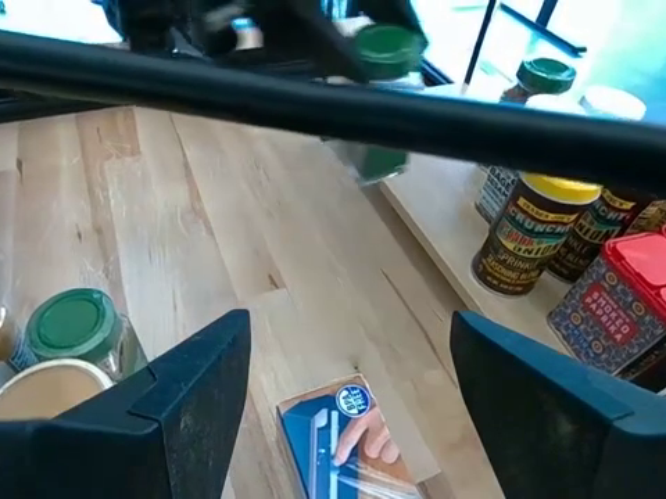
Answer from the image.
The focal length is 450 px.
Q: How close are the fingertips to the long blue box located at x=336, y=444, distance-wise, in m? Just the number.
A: 0.159
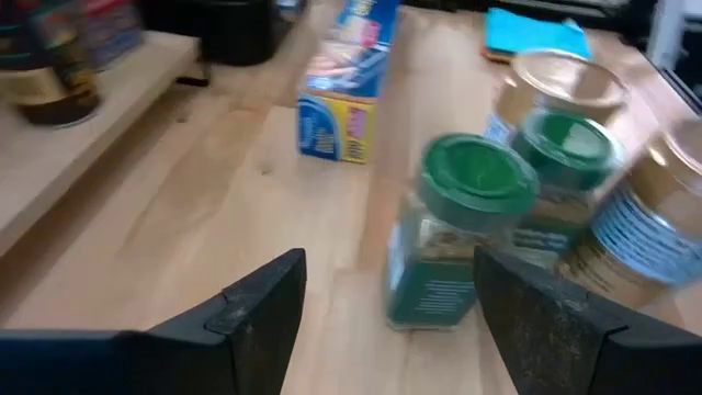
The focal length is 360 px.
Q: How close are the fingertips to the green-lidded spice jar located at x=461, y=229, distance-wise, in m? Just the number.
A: 0.040
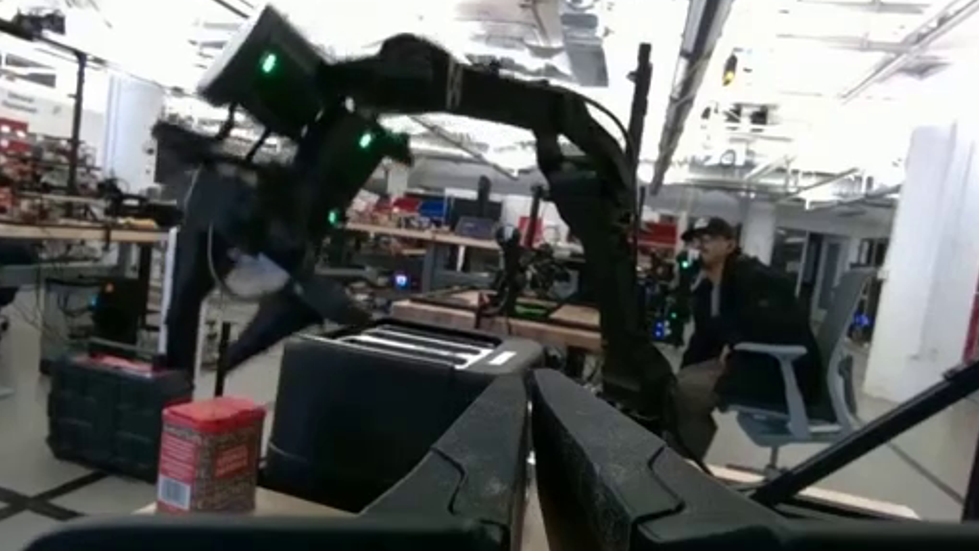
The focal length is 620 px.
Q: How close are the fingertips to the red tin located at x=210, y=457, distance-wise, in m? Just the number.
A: 0.395
